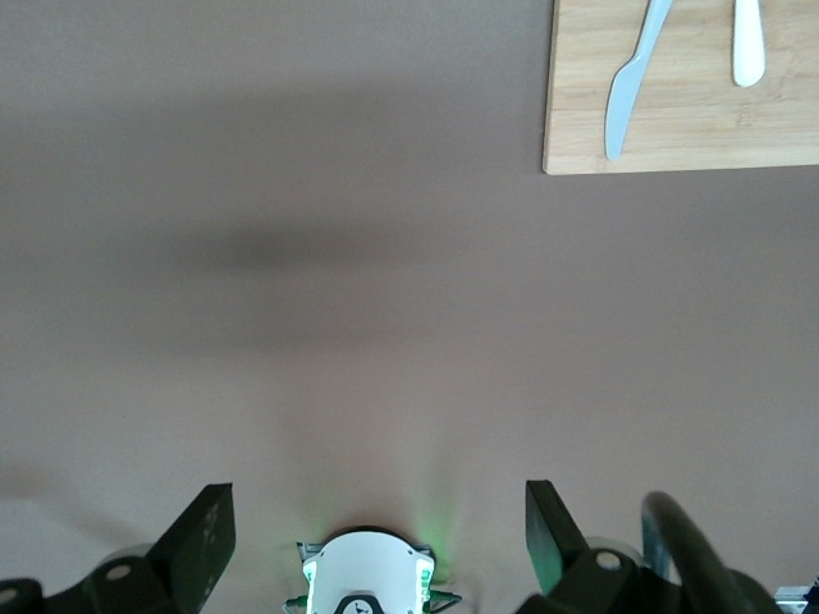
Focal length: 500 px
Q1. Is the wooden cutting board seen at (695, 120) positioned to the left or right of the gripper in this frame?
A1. right

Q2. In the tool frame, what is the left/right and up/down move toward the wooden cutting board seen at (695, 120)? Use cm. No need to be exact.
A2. 26 to the right, 19 up

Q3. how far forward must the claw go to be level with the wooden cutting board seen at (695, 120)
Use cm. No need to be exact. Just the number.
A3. 28

